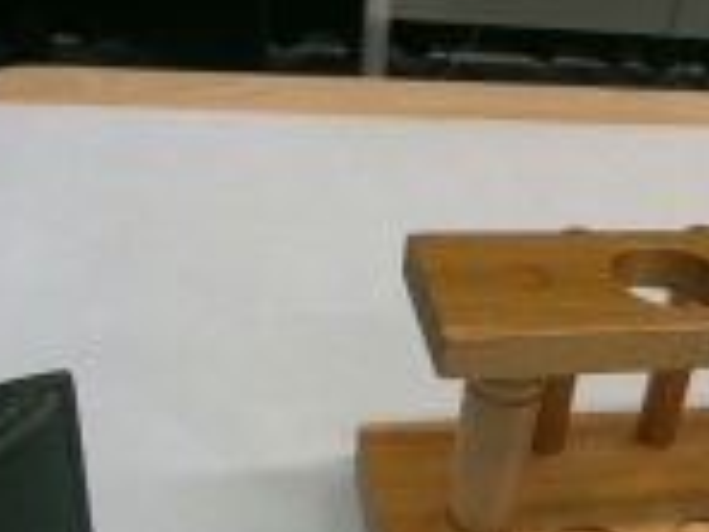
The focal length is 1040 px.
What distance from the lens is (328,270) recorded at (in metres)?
0.347

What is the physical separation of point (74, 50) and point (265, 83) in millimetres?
1684

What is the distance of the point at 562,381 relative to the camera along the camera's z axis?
24.1 centimetres

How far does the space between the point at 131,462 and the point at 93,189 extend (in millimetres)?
148

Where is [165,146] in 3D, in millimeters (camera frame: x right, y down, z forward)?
(-70, -45, 422)

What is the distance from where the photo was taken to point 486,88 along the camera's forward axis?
553 mm

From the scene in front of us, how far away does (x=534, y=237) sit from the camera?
0.194 metres

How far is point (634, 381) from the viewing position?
30.1 cm

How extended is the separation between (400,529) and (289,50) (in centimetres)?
216.1

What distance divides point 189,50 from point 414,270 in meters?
1.725

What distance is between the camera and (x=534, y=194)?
1.333 ft

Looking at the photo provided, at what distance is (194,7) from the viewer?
1808 mm

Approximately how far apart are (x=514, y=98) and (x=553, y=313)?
1.279ft

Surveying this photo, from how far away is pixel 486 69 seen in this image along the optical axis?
226.1cm

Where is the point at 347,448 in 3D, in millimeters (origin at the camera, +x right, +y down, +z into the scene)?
(-1, 48, 271)

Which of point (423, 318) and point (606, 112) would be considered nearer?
point (423, 318)

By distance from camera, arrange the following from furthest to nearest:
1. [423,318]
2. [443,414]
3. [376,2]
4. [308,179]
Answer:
[376,2] → [308,179] → [443,414] → [423,318]

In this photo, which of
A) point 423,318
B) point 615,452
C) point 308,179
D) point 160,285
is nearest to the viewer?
point 423,318

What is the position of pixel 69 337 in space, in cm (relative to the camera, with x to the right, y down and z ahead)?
(-7.9, 2.1, 30.7)

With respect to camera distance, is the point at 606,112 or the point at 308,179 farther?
the point at 606,112

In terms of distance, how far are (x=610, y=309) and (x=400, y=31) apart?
218.7 centimetres

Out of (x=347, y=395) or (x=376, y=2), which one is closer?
(x=347, y=395)

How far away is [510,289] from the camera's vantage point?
7.03 inches
